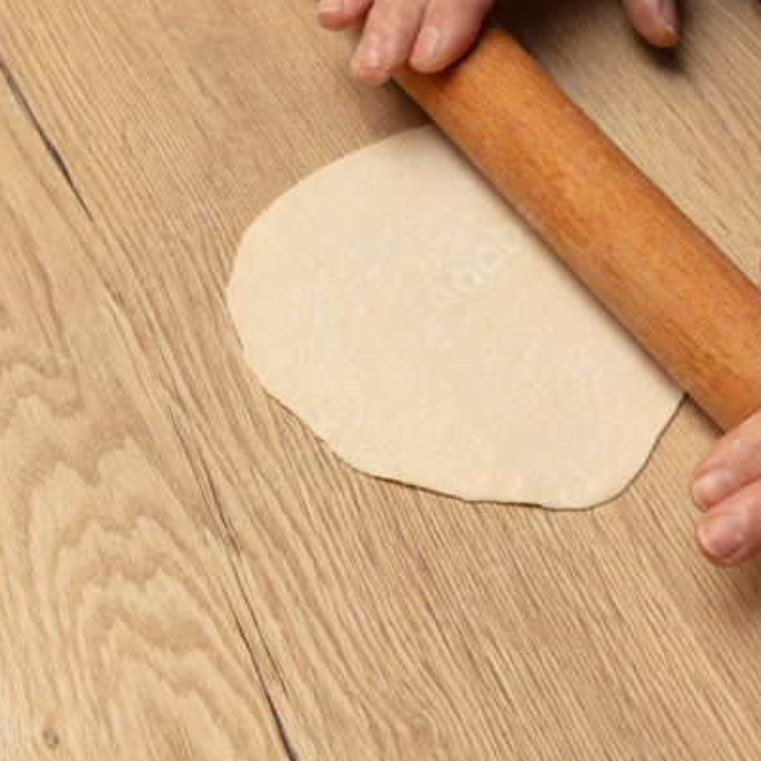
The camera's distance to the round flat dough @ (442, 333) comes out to 60.4 cm.
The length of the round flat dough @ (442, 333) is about 15.7 cm.
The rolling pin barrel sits 57.6 cm from the camera.
